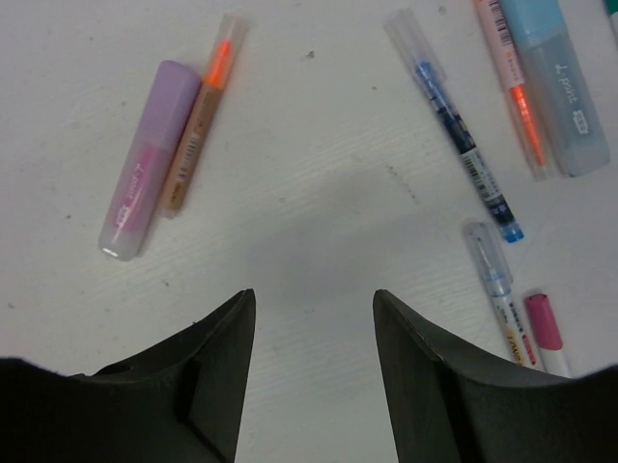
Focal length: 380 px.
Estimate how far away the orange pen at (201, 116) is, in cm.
19.8
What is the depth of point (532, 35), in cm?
19.6
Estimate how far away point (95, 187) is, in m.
0.23
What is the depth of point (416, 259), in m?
0.22
